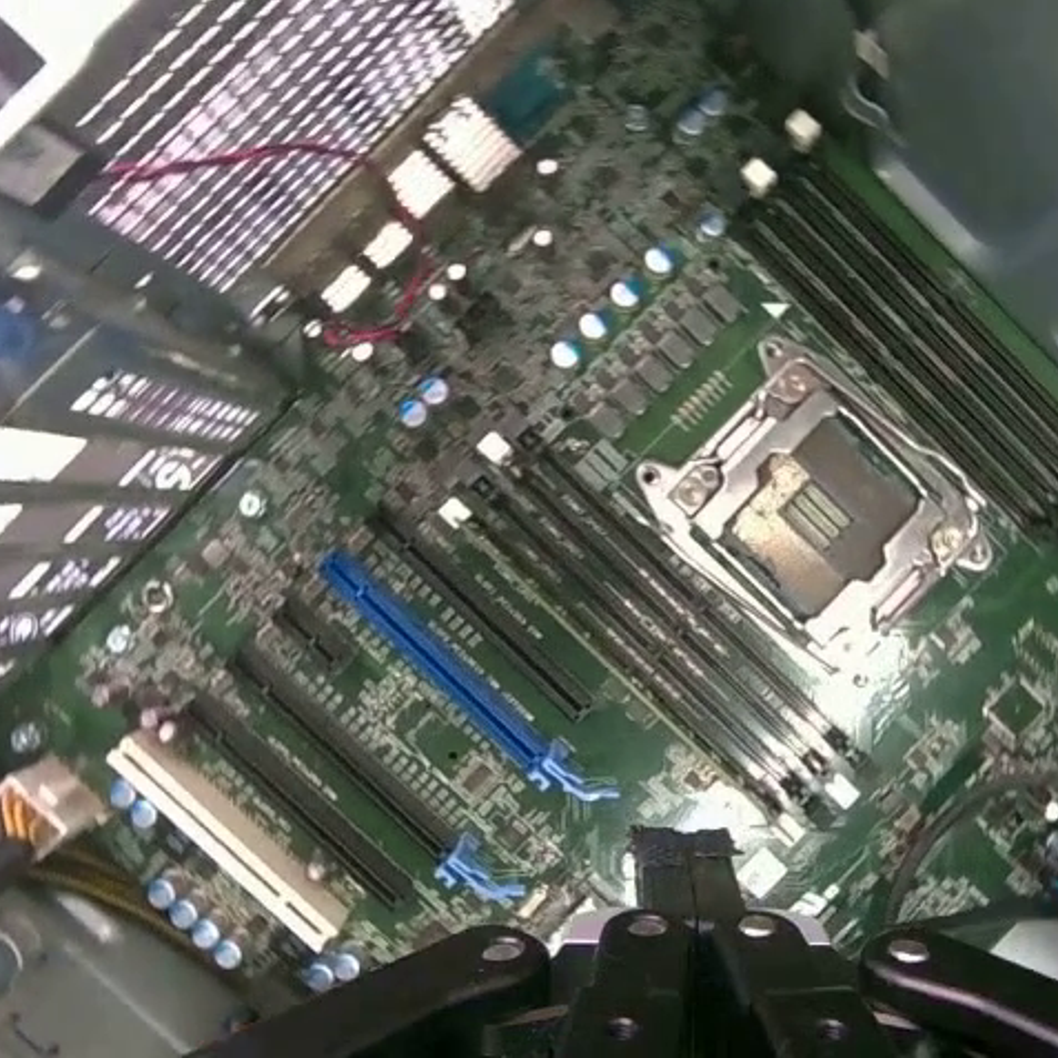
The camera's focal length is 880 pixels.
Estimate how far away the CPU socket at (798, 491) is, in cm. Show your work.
Physical size ≈ 8.4 cm
Endpoints: (727, 420), (912, 605)
Apparent size = sqrt((912 - 727)^2 + (605 - 420)^2) = 262 px
Distance from the camera = focal length * physical size / apparent size = 880 * 8.4 / 262 = 28.2 cm
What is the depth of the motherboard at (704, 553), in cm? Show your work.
Physical size ≈ 31.1 cm
Endpoints: (295, 983), (969, 277)
Apparent size = sqrt((969 - 295)^2 + (983 - 277)^2) = 976 px
Distance from the camera = focal length * physical size / apparent size = 880 * 31.1 / 976 = 28.0 cm
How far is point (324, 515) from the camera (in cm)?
27.3
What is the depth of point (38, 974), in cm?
23.1
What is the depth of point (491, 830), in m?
0.278
